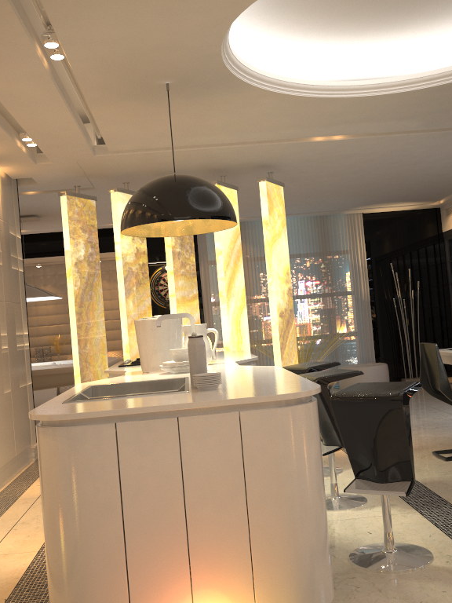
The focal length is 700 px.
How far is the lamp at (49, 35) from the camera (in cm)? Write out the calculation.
Edge pixels: (47, 25), (55, 49)
Real size ≈ 13.1 cm
Size in pixels = √((55 - 47)² + (49 - 25)²) = 25 px
Distance = focal length · real size / size in pixels = 700 · 13.1 / 25 = 366.8 cm
